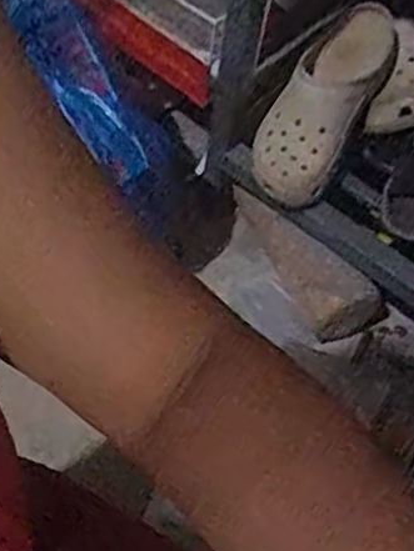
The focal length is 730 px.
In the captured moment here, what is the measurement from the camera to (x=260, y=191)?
0.97 m

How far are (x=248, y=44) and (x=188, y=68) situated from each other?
0.277 feet

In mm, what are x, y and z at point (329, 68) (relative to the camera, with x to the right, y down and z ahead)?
(157, -264, 1059)

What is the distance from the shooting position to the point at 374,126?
3.213 ft

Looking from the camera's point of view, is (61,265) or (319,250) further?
(319,250)

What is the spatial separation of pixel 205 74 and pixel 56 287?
0.74 meters

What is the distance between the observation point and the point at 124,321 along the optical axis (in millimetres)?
292

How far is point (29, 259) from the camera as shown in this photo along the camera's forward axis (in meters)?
0.28

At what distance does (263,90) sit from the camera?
37.00 inches

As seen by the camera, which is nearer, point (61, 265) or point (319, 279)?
point (61, 265)

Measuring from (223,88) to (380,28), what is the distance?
19.3 cm

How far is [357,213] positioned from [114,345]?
2.249ft

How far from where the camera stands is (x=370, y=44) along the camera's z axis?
3.227 feet

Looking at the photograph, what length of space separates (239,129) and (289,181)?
127 mm

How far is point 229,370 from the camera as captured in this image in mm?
289

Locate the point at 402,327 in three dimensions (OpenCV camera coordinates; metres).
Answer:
(0.245, 0.072, 0.966)

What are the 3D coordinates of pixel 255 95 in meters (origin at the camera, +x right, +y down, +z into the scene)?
(0.055, -0.210, 0.957)

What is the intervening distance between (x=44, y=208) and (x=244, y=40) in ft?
2.30

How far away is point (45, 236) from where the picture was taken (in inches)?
10.95

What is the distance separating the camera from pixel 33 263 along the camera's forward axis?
0.935 ft
